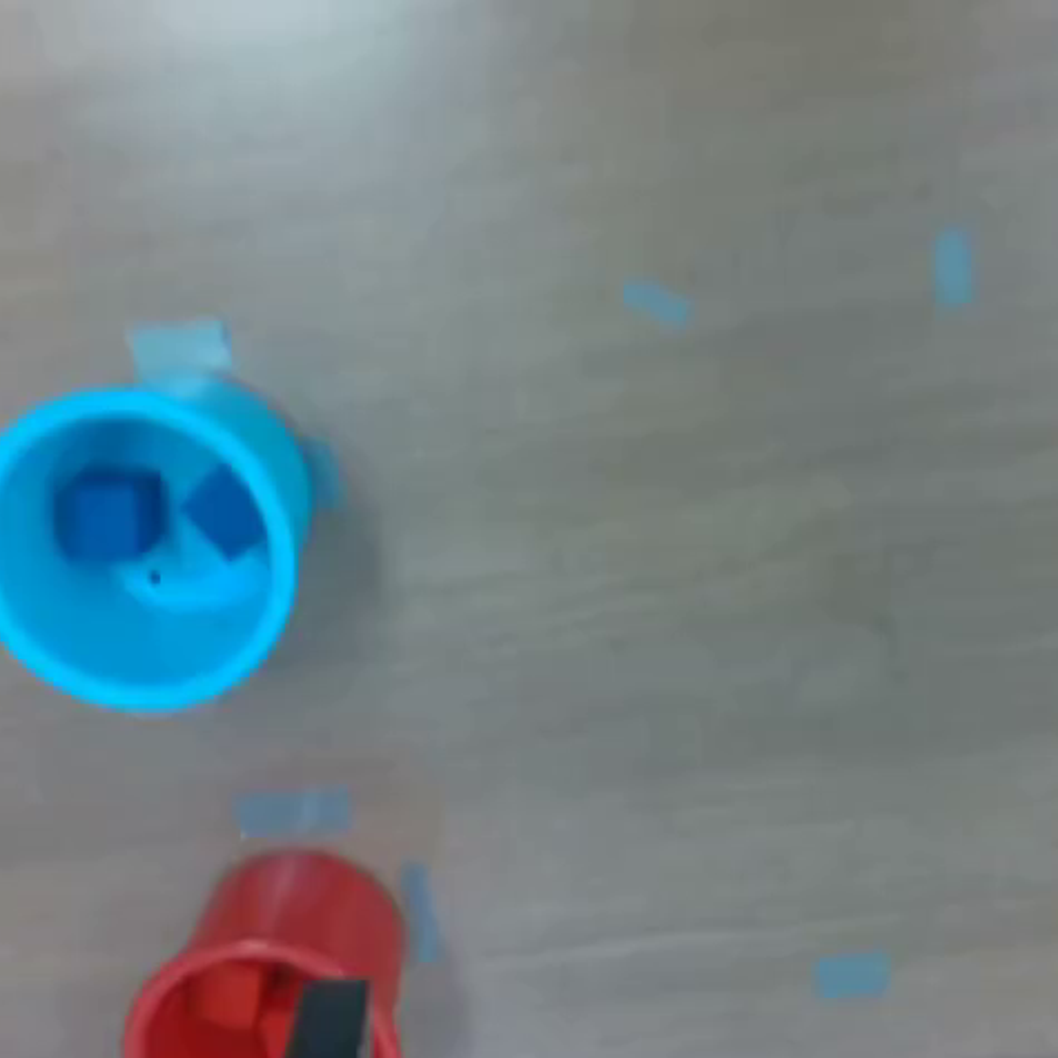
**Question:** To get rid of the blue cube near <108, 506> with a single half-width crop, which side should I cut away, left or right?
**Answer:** left

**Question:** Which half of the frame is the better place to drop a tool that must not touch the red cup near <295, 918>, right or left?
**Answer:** right

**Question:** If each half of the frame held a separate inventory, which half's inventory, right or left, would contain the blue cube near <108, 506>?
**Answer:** left

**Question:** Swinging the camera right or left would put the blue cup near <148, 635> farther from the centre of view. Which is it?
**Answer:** right

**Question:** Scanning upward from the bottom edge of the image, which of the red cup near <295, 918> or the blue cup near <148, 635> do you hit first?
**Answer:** the red cup

